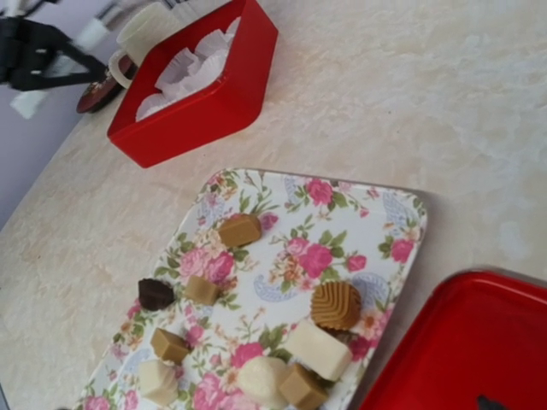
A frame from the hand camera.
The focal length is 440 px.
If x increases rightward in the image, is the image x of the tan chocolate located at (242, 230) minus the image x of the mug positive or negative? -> Positive.
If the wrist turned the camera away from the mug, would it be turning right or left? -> Right.
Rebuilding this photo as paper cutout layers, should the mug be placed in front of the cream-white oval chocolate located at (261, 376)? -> No.
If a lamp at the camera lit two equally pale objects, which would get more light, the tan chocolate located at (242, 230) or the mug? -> The tan chocolate.
